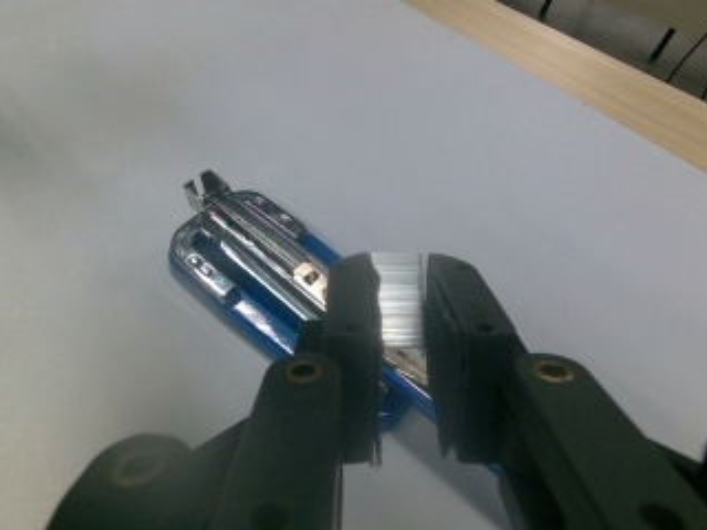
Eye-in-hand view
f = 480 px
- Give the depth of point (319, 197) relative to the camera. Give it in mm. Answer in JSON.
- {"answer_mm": 262}
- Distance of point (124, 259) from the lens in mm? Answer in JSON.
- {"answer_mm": 236}
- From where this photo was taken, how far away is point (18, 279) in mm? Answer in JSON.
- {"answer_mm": 229}
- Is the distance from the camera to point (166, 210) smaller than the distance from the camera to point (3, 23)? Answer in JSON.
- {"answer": true}
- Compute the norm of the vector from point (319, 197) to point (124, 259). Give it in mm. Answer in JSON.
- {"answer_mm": 103}
